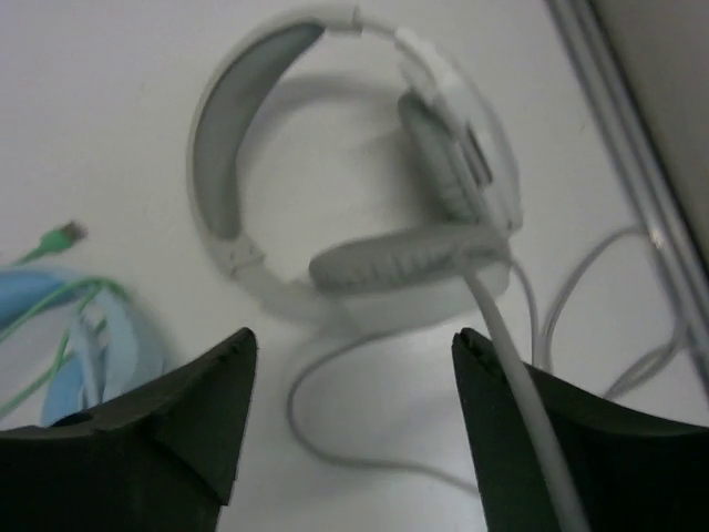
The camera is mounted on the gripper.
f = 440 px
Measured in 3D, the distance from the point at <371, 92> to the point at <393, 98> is 0.7 inches.
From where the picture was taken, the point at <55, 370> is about 9.4 inches away.
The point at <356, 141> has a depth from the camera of 13.1 inches.
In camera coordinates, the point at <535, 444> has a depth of 3.1 inches.
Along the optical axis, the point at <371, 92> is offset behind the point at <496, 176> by 3.8 inches.
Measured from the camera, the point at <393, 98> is 13.2 inches away.
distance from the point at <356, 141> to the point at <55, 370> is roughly 9.6 inches
